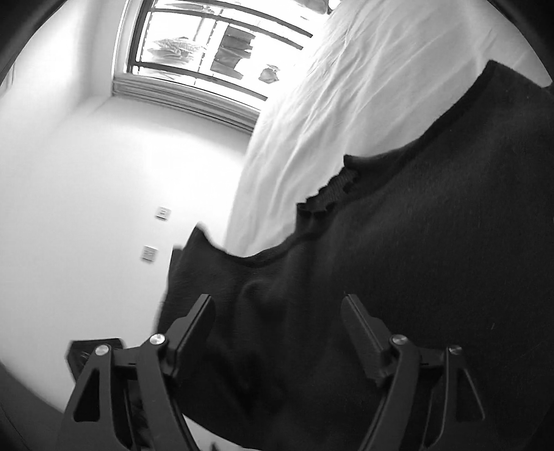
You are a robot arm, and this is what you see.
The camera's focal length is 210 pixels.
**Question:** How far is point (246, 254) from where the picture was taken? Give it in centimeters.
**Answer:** 47.4

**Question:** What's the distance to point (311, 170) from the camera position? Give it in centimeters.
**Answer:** 31.4

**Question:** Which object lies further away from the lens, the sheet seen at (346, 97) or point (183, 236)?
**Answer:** point (183, 236)

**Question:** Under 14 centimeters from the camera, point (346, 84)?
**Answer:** nope

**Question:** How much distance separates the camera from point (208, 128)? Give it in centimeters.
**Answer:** 206.7

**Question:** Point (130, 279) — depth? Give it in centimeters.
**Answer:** 113.9

